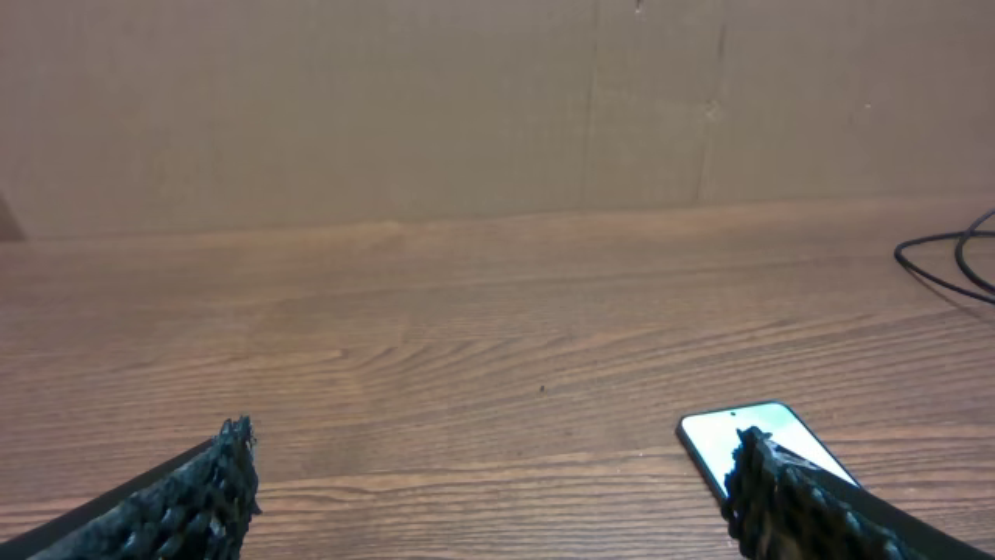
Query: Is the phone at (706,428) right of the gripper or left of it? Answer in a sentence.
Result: To bring the tool in line with the phone at (706,428), nudge it right.
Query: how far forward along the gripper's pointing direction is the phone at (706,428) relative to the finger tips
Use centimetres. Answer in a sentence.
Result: Looking down the gripper's axis, the fingertips are behind the phone at (706,428) by 16.7 cm.
